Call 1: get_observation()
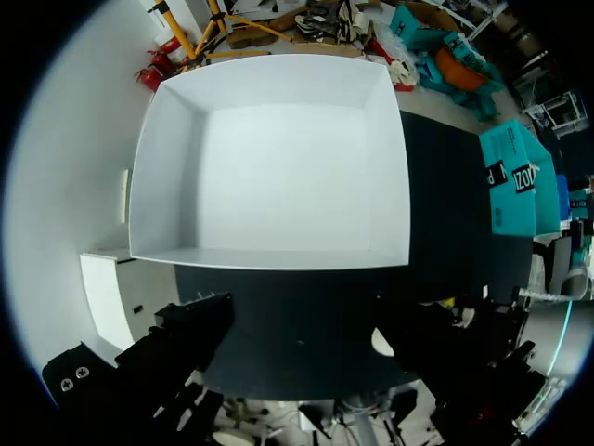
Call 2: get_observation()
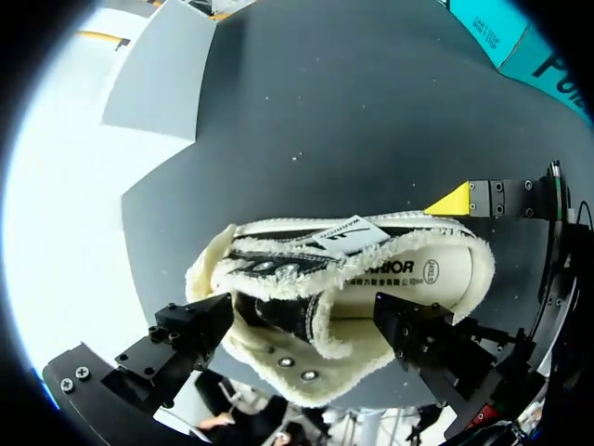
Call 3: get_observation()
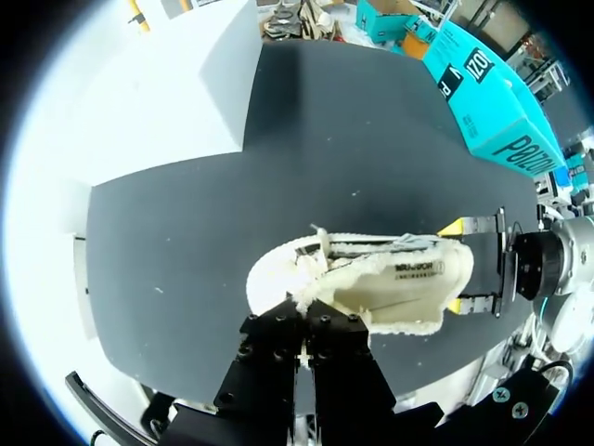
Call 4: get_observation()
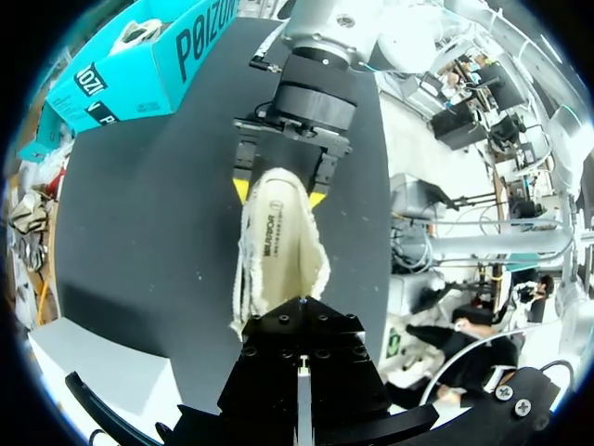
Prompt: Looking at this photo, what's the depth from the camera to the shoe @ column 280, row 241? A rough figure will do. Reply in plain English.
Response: Looking through the camera, the shoe @ column 280, row 241 is about 241 mm away.

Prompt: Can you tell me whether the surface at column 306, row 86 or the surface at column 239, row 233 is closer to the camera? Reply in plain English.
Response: The surface at column 306, row 86 and the surface at column 239, row 233 differ in depth, and the closer of them is the surface at column 306, row 86.

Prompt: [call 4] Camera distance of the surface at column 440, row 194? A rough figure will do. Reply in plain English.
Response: The surface at column 440, row 194 appears at a camera distance of 886 mm.

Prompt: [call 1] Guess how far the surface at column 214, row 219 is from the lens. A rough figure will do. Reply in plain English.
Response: Along the camera's viewing axis, the surface at column 214, row 219 is 342 mm out.

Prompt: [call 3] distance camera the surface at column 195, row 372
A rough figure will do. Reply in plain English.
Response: The distance between the lens and the surface at column 195, row 372 is 199 mm.

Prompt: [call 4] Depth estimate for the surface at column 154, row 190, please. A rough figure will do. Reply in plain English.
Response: In camera coordinates, the surface at column 154, row 190 has a depth of 218 mm.

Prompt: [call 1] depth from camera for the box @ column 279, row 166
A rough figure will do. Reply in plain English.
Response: In camera coordinates, the box @ column 279, row 166 has a depth of 341 mm.

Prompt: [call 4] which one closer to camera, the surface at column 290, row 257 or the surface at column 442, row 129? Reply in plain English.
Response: The surface at column 290, row 257 and the surface at column 442, row 129 differ in depth, and the closer of them is the surface at column 290, row 257.

